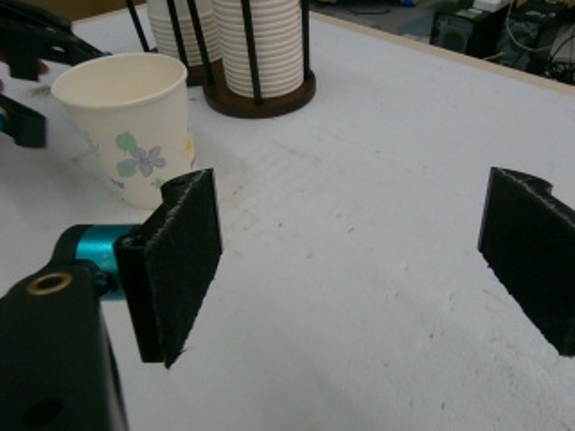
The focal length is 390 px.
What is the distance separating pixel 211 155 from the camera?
0.31 metres

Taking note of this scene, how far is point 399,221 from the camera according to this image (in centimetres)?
24.3

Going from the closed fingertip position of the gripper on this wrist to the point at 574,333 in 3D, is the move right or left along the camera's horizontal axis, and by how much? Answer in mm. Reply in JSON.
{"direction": "right", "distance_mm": 40}

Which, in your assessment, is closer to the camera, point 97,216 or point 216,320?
point 216,320

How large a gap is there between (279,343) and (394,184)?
14.0cm

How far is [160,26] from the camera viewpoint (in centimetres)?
38.5

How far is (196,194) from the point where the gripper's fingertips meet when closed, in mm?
44

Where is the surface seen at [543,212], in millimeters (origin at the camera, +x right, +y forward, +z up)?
(56, 81, 1)

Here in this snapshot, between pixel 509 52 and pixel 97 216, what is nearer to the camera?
pixel 97 216

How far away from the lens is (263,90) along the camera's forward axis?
34.1 cm

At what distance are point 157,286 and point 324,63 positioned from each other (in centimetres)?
39.2

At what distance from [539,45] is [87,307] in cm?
179.4

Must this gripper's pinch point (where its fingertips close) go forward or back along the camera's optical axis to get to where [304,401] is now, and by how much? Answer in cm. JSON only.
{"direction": "forward", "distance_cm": 5.7}

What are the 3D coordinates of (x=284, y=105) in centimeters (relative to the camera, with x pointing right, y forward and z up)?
(-0.2, 34.2, 9.6)

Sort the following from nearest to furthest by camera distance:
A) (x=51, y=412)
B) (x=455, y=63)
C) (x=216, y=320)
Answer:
(x=51, y=412)
(x=216, y=320)
(x=455, y=63)

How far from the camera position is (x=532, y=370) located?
168 millimetres

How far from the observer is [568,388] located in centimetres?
16.2

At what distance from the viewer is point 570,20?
1583 millimetres

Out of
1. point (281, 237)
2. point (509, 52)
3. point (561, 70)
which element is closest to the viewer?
point (281, 237)

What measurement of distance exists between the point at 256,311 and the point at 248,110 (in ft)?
0.64

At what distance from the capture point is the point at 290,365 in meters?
0.18

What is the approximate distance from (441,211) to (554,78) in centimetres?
187.4

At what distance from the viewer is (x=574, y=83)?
5.204 feet

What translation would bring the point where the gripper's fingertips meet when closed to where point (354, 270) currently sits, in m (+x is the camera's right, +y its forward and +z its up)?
(0.020, 0.106, -0.022)

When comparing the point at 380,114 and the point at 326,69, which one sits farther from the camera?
the point at 326,69

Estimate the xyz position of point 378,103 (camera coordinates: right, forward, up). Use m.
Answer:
(0.084, 0.353, 0.103)
